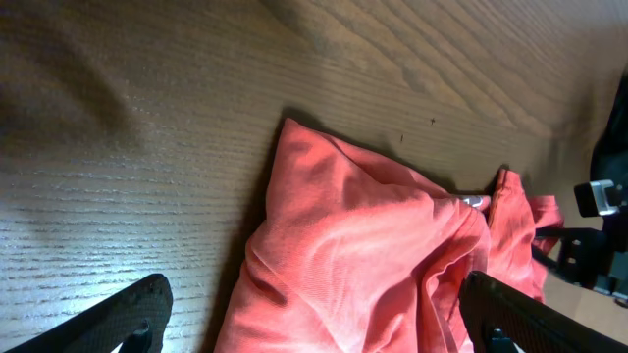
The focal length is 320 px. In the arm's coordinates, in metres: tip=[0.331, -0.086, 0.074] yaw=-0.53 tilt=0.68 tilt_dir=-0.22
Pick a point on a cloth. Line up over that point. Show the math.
Cloth: at (367, 245)
Where the gripper would land: (209, 206)
Error right in the image ≈ 0.089 m
Error up in the image ≈ -0.038 m
Image right, in the arm's axes = (cos(yaw), sin(yaw)) = (cos(-0.53), sin(-0.53)) = (0.863, -0.506)
Image up, in the arm's axes = (-sin(yaw), cos(yaw)) = (0.506, 0.863)
Move = error right × image right + error up × image up = 0.089 × (0.863, -0.506) + (-0.038) × (0.506, 0.863) = (0.058, -0.078) m
New position = tip + move = (0.331, -0.086) + (0.058, -0.078) = (0.389, -0.164) m
Length of the move = √(0.058² + (-0.078)²) = 0.097 m
Lined up before moving (within 0.02 m)? 0.097 ≥ 0.02, so no
